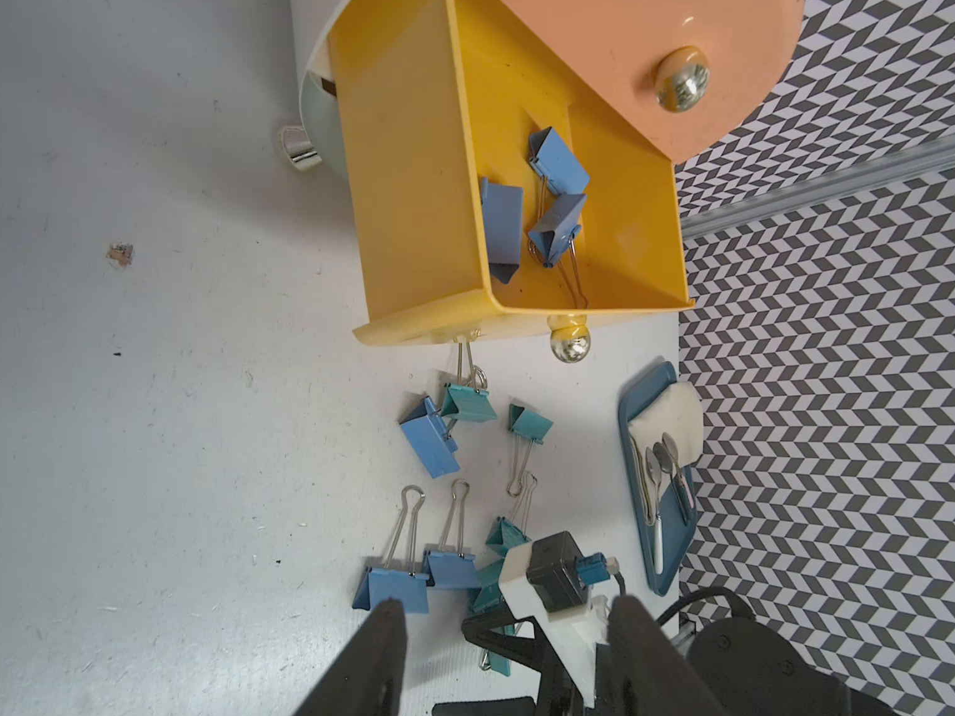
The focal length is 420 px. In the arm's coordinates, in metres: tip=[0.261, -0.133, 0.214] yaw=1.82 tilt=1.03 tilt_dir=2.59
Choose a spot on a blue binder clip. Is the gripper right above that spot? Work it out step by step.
Blue binder clip: at (387, 583)
Where the gripper would land: (200, 517)
Offset right in the image ≈ 0.115 m
Offset up in the image ≈ -0.054 m
Image right, in the arm's axes = (cos(yaw), sin(yaw)) = (cos(1.82), sin(1.82)) = (-0.247, 0.969)
Image up, in the arm's axes = (-sin(yaw), cos(yaw)) = (-0.969, -0.247)
Move = offset right × image right + offset up × image up = 0.115 × (-0.247, 0.969) + (-0.054) × (-0.969, -0.247) = (0.024, 0.125) m
New position = tip + move = (0.261, -0.133) + (0.024, 0.125) = (0.285, -0.008) m
Length of the move = √(0.024² + 0.125²) = 0.127 m
Lined up (within 0.02 m)? 0.127 ≥ 0.02, so no
